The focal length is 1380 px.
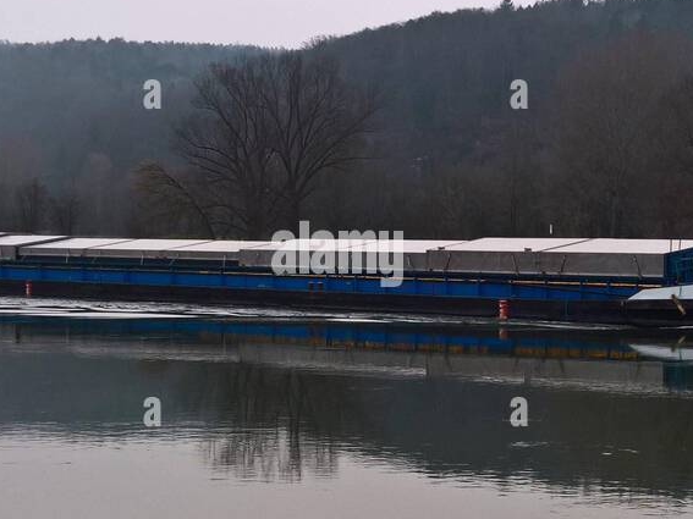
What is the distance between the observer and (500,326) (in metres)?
38.9

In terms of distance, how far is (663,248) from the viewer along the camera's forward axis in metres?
40.0

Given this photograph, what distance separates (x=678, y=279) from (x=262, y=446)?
22132mm

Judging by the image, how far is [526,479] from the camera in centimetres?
1685

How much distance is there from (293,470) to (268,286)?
94.5 ft

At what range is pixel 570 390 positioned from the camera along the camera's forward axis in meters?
25.2

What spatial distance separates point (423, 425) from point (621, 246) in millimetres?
21131

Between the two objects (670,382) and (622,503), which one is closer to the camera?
(622,503)

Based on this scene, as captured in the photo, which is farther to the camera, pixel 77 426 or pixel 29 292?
pixel 29 292

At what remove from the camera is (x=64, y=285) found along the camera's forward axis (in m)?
50.2

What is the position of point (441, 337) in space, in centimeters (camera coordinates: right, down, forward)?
(247, 203, 3578)

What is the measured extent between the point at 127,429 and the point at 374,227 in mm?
59019

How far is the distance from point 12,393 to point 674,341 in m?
17.7

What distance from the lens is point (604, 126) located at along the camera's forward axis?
2917 inches

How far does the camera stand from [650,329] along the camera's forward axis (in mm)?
37417

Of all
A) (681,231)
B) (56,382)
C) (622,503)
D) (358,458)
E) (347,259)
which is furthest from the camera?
(681,231)

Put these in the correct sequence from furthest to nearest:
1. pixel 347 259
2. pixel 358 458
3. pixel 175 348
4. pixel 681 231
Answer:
pixel 681 231
pixel 347 259
pixel 175 348
pixel 358 458

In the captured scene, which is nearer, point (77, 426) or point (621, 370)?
point (77, 426)

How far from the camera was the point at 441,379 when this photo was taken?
26.7 meters

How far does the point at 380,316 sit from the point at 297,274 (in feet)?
16.6

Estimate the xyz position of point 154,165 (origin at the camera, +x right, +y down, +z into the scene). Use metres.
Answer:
(-10.67, -5.22, 76.99)

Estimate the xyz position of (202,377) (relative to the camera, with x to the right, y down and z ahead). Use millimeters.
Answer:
(-2797, 2301, 26711)

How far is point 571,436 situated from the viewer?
65.6 feet
